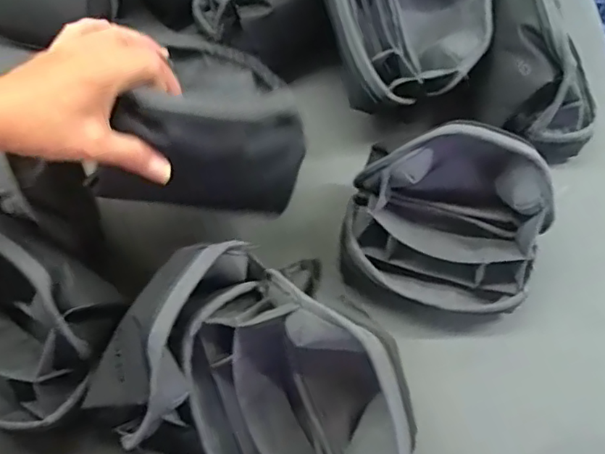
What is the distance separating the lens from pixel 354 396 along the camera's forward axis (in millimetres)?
402

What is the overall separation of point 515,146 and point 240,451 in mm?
313

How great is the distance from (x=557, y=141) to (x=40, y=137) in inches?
18.72

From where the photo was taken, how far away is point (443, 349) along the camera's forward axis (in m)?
0.509

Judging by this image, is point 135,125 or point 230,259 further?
point 230,259

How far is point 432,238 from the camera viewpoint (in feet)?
1.643

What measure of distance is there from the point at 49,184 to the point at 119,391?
0.168 meters

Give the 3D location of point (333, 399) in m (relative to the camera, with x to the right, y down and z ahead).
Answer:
(0.022, 0.125, 0.406)

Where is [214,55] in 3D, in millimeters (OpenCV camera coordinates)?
(-76, -149, 486)

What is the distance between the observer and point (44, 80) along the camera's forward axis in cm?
33.1

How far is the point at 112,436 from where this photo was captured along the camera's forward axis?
462mm

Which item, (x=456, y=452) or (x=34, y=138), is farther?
(x=456, y=452)

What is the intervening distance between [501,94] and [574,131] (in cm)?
9.0

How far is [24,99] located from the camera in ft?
1.066

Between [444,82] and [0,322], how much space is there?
0.456 meters

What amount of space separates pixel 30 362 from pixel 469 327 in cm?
37.7

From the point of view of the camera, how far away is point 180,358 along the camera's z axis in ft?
1.246

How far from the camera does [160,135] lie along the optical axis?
13.96 inches

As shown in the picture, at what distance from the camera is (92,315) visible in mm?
419

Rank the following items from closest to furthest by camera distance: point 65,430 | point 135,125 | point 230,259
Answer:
point 135,125
point 230,259
point 65,430

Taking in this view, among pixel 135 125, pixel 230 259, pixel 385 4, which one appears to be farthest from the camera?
pixel 385 4

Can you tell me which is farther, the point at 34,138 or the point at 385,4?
the point at 385,4

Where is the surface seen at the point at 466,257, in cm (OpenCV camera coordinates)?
(14.2, 2.6, 48.8)
